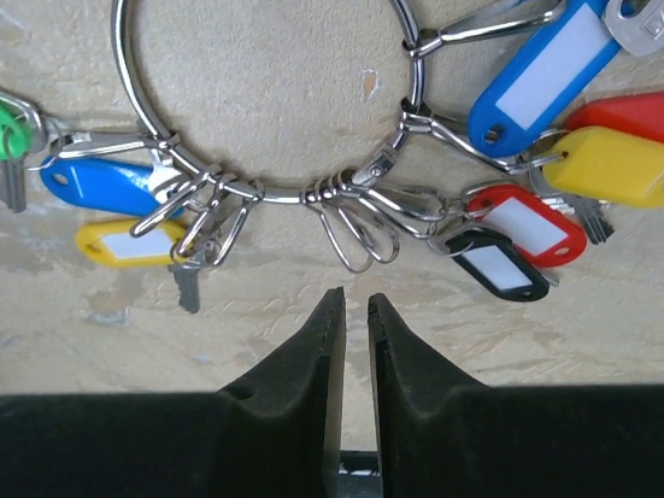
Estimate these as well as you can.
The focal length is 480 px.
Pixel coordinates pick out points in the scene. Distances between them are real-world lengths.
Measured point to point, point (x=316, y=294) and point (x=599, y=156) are 5 inches apart.
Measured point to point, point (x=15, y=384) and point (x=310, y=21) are 11 inches apart.
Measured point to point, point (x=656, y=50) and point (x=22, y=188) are 8 inches apart.
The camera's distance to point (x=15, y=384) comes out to 11 inches.
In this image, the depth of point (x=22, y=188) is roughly 7 inches.
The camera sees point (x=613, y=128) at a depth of 5 inches.
